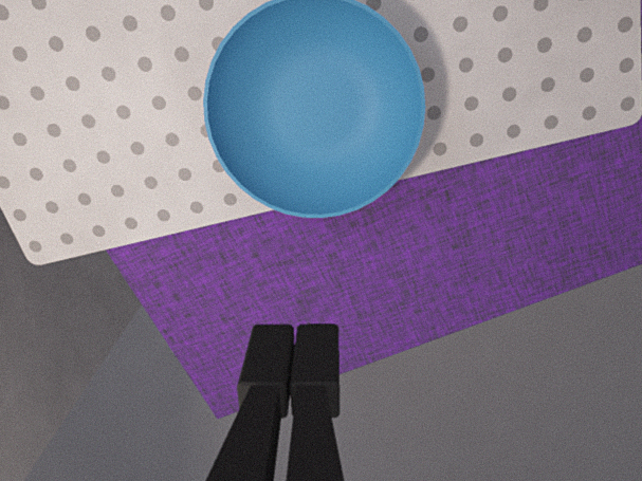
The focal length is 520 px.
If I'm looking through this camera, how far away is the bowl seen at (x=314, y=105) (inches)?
16.6 inches

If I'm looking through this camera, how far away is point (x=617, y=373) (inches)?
64.3 inches

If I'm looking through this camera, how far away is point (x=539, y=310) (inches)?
61.0 inches

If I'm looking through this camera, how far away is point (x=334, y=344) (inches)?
4.5 inches

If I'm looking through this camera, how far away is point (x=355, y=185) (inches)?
16.8 inches

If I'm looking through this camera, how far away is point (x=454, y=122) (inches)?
16.9 inches

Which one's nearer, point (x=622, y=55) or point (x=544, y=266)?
point (x=622, y=55)

